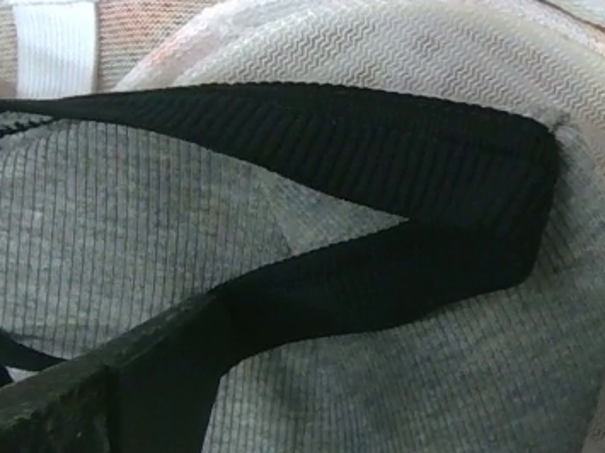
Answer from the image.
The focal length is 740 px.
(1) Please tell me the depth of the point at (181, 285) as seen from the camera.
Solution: 0.154 m
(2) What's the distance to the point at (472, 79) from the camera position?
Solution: 0.141 m
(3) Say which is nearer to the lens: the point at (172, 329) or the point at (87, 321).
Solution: The point at (172, 329)
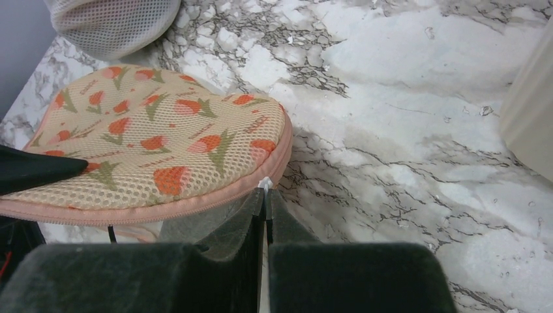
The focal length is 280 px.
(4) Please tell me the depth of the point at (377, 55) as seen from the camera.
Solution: 0.245 m
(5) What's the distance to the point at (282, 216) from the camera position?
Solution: 0.101 m
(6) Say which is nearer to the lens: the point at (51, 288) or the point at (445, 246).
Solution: The point at (51, 288)
